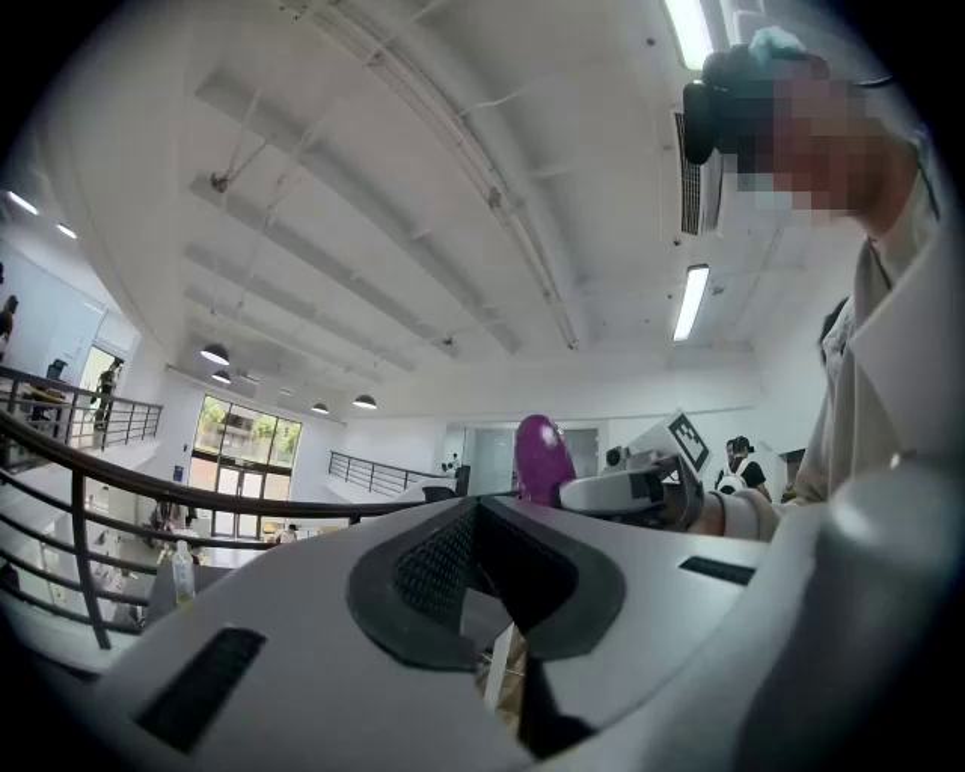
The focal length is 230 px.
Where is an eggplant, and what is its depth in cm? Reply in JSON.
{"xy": [543, 457], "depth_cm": 17.6}
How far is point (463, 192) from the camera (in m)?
1.76
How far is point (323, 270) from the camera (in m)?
2.72
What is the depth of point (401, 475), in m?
5.04
